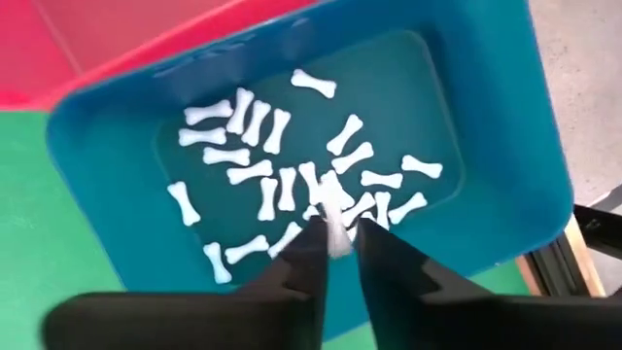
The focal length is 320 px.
In the left-right direction, how far is the teal bin at (504, 185) from the fingers? -> 0.088 m to the right.
After a 0.02 m push forward along its pointing axis, is the end effector still shy of the teal bin at (504, 185)? (yes/no) -> Yes.
